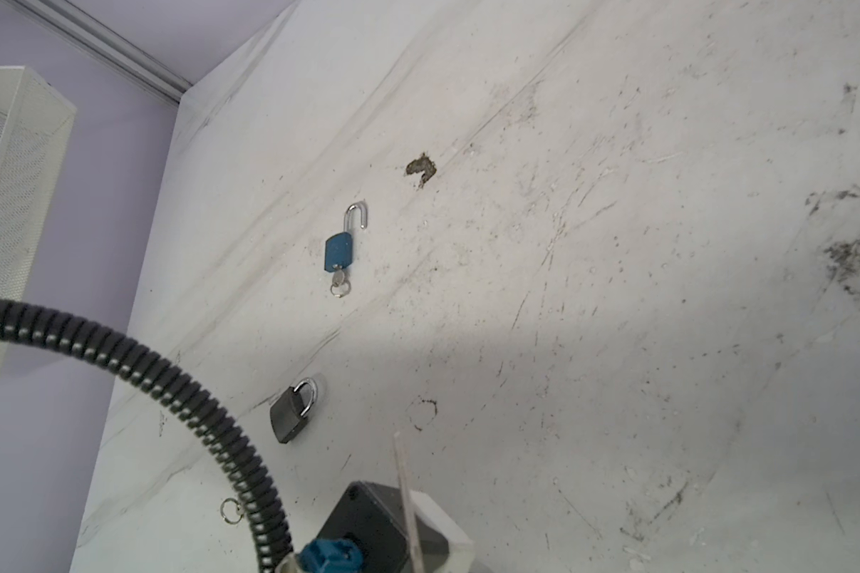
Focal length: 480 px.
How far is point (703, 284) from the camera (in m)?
0.217
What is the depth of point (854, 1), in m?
0.205
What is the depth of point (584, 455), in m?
0.233
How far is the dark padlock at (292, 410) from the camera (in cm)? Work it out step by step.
Physical size ≈ 4.9 cm
Endpoints: (273, 430), (318, 384)
Size in pixels = √((318 - 273)² + (430 - 384)²) = 64 px
Depth = focal length · physical size / size in pixels = 480 · 4.9 / 64 = 36.8 cm
